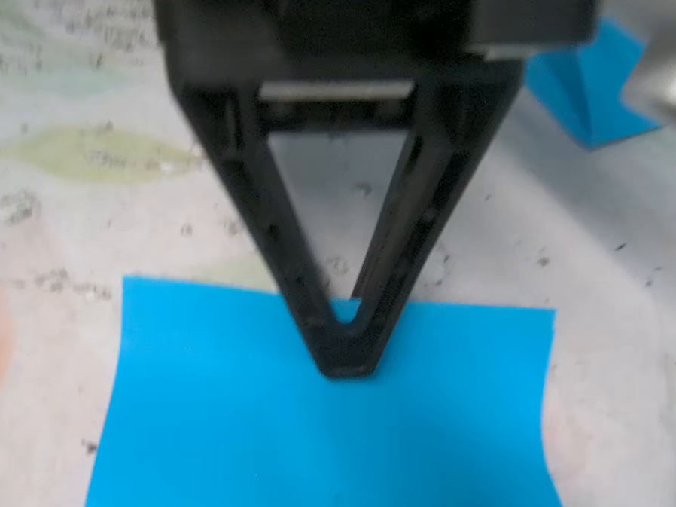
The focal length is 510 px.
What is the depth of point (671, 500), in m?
0.143
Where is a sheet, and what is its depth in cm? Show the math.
Position in the image: (321, 441)
Edges: (110, 402), (542, 419)
Span in pixels = sqrt((542 - 110)**2 + (419 - 402)**2) = 432 px
Real span ~ 11.8 cm
Depth = focal length * real span / span in pixels = 510 * 11.8 / 432 = 13.9 cm
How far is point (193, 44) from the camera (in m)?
0.085
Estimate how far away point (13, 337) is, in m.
0.129
